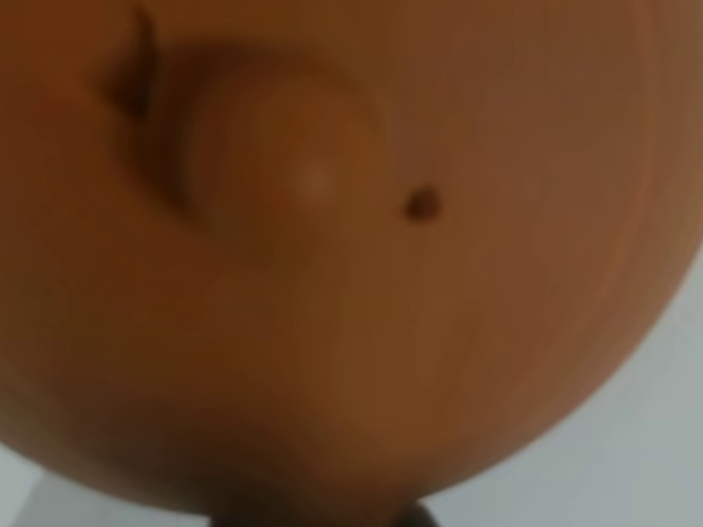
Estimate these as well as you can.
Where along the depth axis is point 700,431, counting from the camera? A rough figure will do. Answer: 354 mm.
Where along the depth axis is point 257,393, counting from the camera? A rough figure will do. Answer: 103 mm.
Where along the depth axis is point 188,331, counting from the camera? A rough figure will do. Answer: 102 mm.
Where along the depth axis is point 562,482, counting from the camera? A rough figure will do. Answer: 362 mm.
